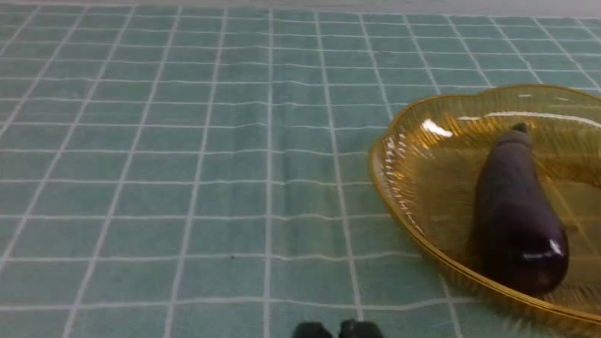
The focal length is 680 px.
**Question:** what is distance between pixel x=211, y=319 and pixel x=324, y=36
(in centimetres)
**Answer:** approx. 39.9 cm

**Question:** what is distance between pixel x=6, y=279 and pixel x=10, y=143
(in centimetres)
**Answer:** approx. 14.9 cm

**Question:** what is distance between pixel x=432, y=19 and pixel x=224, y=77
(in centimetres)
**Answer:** approx. 25.5 cm

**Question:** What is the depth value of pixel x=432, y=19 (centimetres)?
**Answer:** approx. 71.2 cm

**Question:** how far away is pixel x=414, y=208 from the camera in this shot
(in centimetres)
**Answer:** approx. 40.8 cm

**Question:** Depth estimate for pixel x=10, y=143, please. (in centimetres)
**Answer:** approx. 47.2 cm

